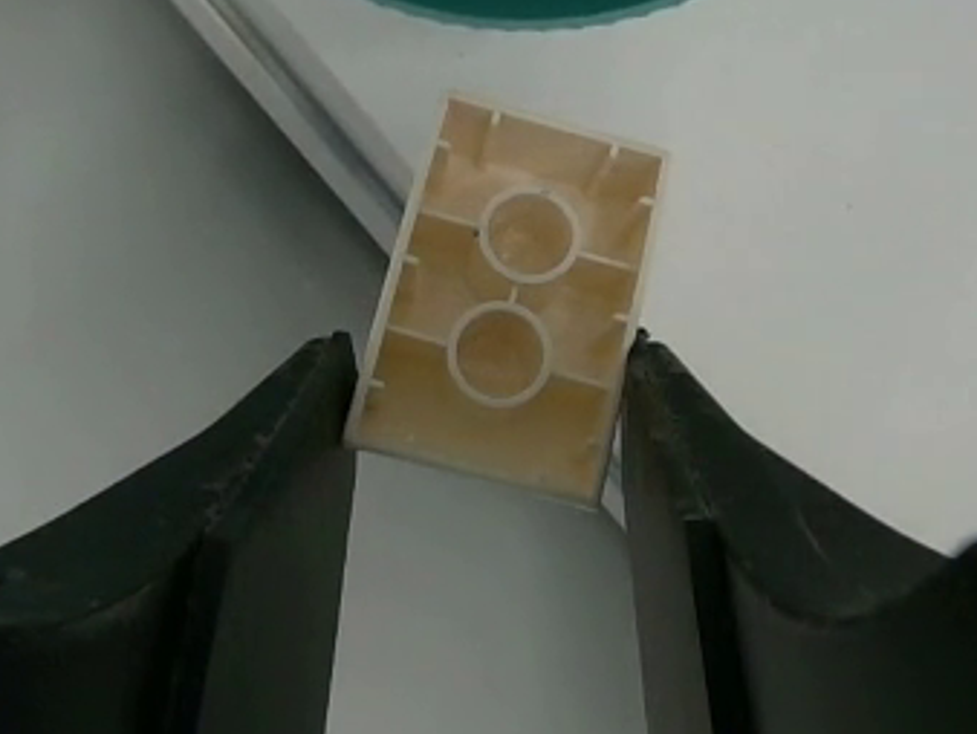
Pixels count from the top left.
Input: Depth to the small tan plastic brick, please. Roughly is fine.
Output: 14 cm.
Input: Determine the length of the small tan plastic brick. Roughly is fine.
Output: 5 cm end to end.
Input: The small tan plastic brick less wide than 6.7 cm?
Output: yes
